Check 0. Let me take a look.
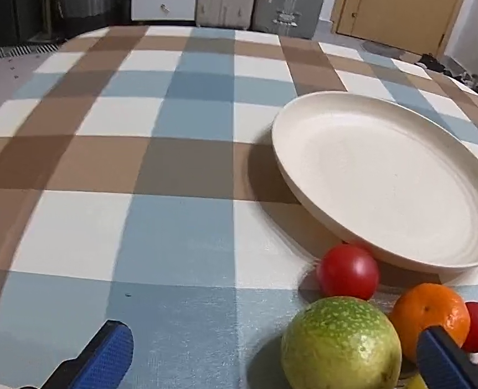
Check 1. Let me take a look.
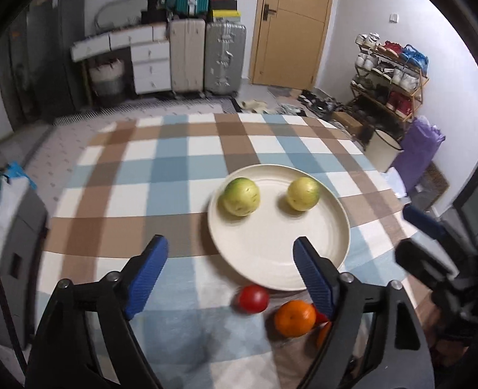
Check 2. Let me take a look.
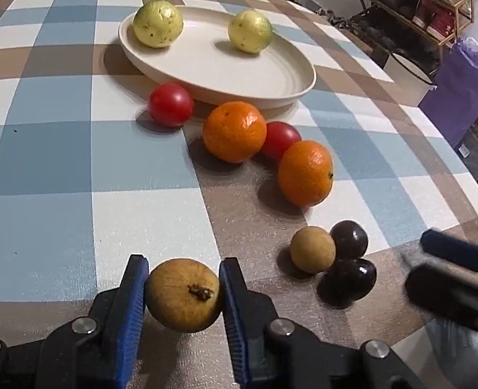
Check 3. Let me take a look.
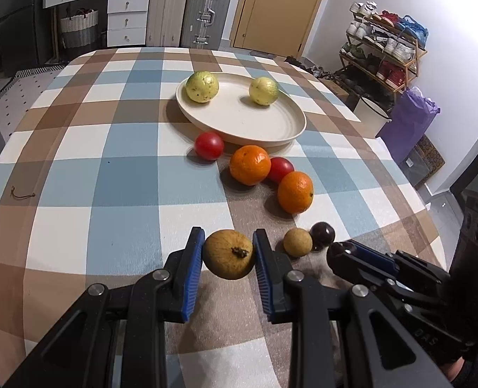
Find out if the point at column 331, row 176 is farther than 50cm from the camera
No.
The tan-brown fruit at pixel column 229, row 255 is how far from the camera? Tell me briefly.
Roughly 10.6cm from the viewpoint.
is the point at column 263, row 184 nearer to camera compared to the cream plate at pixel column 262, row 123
Yes.
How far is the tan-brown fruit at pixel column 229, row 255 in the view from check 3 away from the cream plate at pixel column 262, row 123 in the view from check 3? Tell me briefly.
Estimated: 24.7cm.
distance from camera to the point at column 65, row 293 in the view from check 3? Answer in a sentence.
It's roughly 11.4cm from the lens.
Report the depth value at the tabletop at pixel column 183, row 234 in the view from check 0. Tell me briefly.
Depth: 19.3cm.
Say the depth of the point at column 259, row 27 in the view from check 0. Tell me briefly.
Depth: 167.0cm.
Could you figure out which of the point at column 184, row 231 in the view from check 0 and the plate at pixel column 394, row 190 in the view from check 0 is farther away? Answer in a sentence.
The plate at pixel column 394, row 190 in the view from check 0 lies farther out.
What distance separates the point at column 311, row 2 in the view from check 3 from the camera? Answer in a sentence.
The depth is 163.2cm.
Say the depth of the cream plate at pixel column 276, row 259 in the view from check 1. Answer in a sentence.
That's 22.4cm.
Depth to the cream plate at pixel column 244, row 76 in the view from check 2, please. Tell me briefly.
Approximately 29.9cm.
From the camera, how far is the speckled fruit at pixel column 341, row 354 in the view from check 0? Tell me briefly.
Roughly 10.4cm from the viewpoint.
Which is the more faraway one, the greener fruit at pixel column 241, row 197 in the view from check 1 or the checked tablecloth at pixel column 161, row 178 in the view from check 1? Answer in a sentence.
The farther one is the checked tablecloth.
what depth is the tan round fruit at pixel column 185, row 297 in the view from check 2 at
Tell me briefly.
10.5cm, roughly.
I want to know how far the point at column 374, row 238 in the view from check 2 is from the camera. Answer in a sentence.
The point at column 374, row 238 in the view from check 2 sits about 21.9cm away.
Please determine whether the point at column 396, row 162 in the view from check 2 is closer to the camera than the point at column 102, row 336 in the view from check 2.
No.
